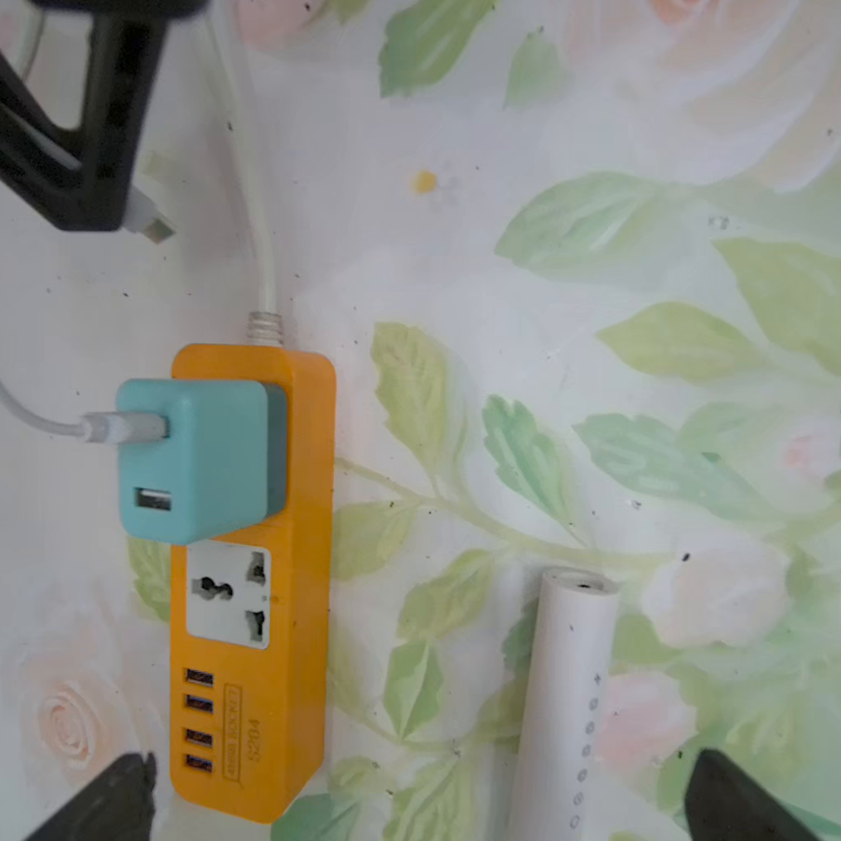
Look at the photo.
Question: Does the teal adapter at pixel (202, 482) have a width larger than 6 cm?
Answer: No.

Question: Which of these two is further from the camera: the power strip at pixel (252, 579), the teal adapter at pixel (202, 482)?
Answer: power strip

